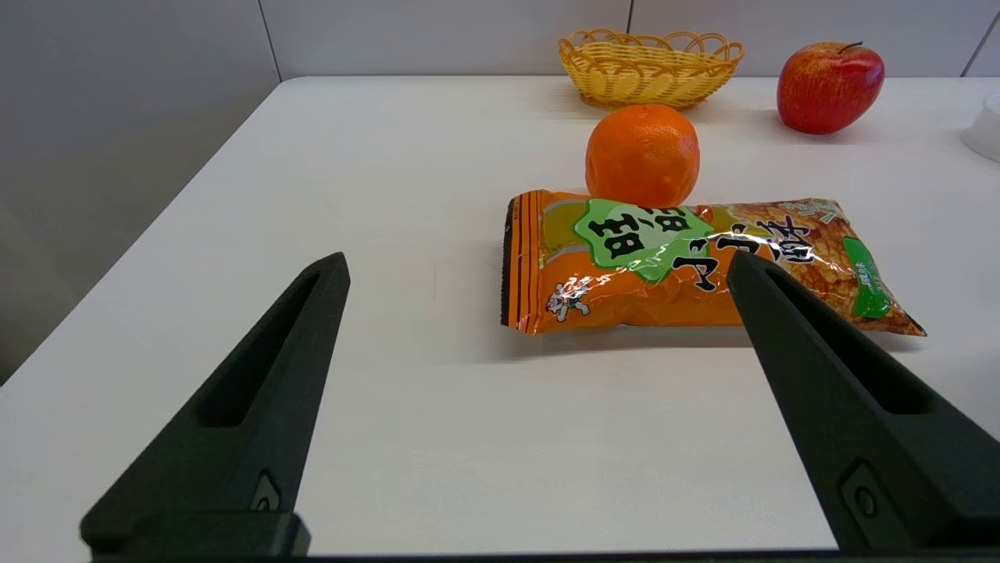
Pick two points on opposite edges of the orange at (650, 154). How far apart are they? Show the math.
Real span ≈ 7.3 cm
Endpoints: (586, 151), (700, 158)
Span in the image = √((700 - 586)² + (158 - 151)²) = 114 px
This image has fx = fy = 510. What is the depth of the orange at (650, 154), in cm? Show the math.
Distance from the camera = focal length · real span / span in the image = 510 · 7.3 / 114 = 32.7 cm
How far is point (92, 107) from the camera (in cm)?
61.0
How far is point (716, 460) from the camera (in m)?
0.221
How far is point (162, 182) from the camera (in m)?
0.679
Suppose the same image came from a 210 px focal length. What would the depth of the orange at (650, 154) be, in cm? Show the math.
Distance from the camera = focal length · real span / span in the image = 210 · 7.3 / 114 = 13.4 cm
